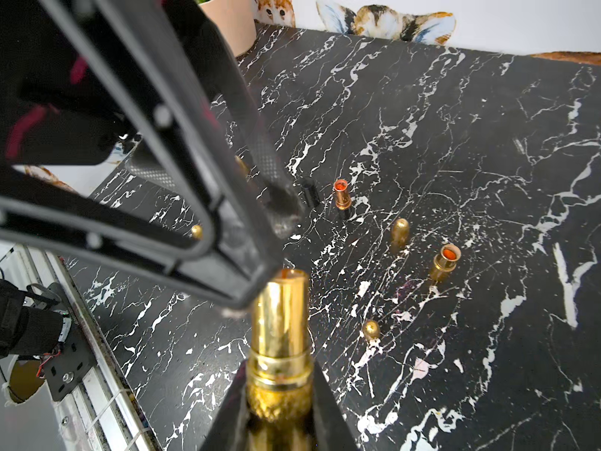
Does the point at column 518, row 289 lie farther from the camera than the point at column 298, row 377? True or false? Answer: True.
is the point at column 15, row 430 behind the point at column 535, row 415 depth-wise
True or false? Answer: True.
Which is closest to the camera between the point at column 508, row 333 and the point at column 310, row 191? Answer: The point at column 508, row 333.
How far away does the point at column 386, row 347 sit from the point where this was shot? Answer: Roughly 28.0 cm.
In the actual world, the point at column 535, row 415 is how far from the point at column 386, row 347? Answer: Roughly 12.3 cm.
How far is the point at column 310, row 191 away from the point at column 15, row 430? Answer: Roughly 53.5 cm.
